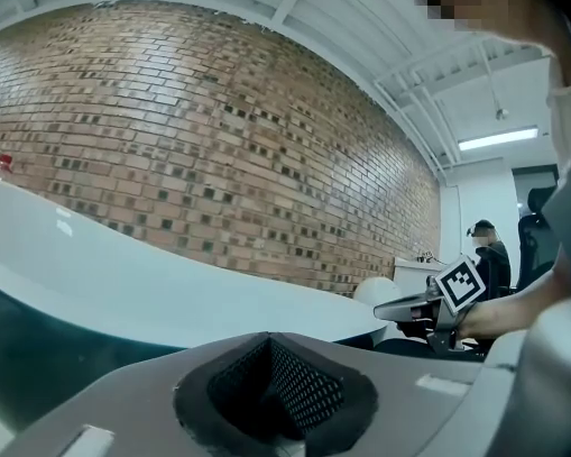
- Taking depth into account, what's the distance between the spot at column 197, row 133 and the spot at column 163, row 224? A rough figure will do.
- 46 cm.
- The spot at column 197, row 133 — depth? A rough figure will do.
- 69 cm.
- Is the spot at column 320, row 252 or the spot at column 278, row 377 the nearer one?
- The spot at column 278, row 377.
- Please report the distance between the lens and the spot at column 304, row 271. A rough figure will do.
- 95 cm.
- What is the Euclidean distance between the spot at column 278, row 377 and the spot at column 304, row 271? A rough figure will do.
- 89 cm.
